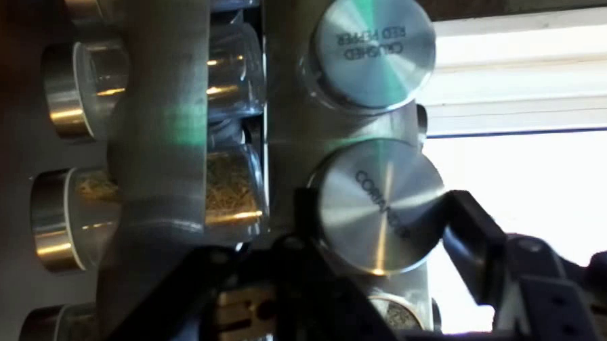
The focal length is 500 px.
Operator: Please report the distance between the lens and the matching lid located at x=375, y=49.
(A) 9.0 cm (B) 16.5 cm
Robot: B
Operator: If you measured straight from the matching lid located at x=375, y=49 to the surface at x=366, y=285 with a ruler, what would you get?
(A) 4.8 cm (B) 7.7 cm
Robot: B
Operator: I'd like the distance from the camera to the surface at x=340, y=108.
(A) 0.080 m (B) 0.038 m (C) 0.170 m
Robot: C
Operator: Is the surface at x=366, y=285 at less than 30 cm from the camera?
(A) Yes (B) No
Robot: A
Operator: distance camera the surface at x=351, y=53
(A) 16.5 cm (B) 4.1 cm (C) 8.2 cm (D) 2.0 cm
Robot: A
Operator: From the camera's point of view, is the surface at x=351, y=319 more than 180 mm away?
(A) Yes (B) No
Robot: B
